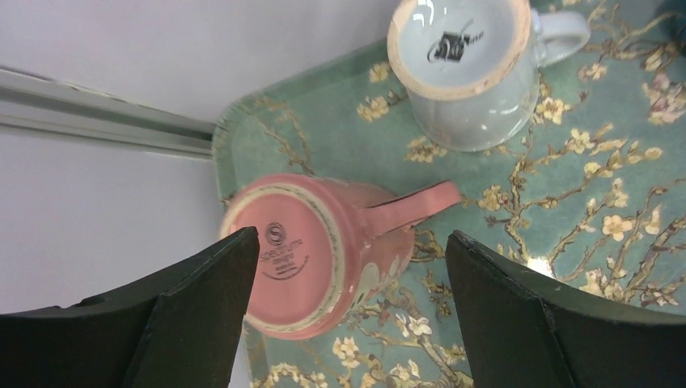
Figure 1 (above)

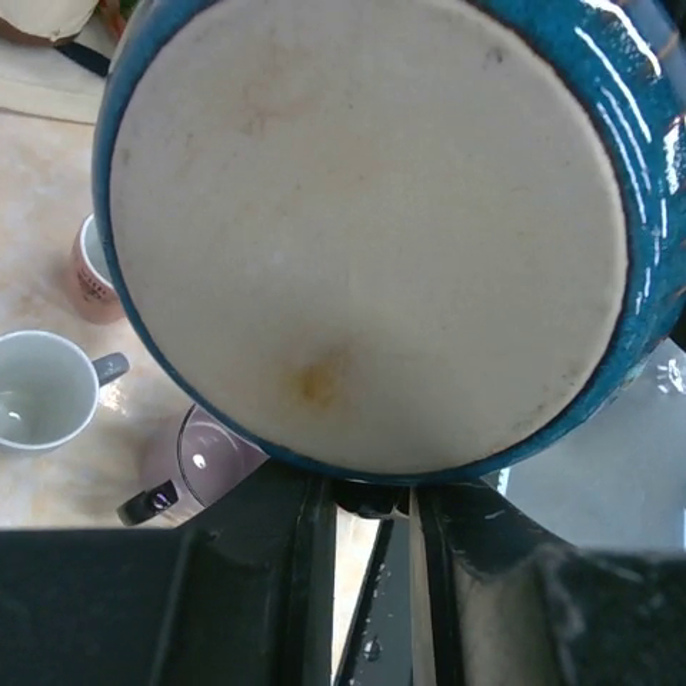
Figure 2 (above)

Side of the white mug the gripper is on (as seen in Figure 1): left
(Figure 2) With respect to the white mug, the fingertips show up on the right side of the frame.
